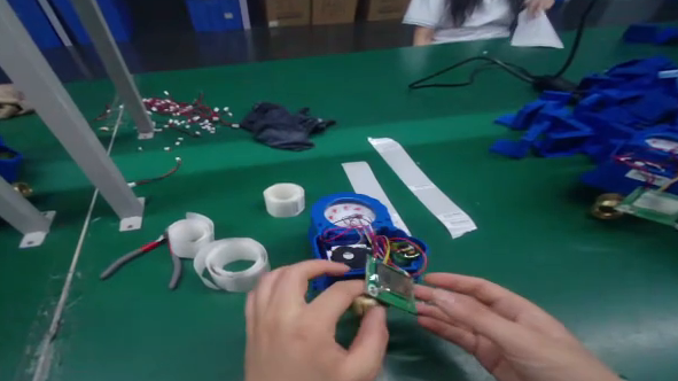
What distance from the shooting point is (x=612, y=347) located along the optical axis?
0.384 metres

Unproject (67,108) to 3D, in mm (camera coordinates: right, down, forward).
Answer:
(-287, -116, 349)

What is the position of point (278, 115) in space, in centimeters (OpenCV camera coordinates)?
(-12.1, -19.1, 70.0)

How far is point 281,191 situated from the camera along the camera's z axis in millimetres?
513

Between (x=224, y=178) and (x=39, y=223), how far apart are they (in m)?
0.298

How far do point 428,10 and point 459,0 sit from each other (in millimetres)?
99

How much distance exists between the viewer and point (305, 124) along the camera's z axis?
0.704 m

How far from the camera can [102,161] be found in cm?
41.4

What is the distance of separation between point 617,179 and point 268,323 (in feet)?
1.758

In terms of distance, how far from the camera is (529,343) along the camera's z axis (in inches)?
9.40

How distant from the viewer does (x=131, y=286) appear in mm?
396

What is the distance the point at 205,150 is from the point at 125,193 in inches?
9.02

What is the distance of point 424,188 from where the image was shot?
593 mm

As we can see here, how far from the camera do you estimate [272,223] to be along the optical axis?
53.2 cm

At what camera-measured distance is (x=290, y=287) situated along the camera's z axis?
249 millimetres

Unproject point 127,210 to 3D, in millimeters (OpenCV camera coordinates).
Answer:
(-317, 39, 490)
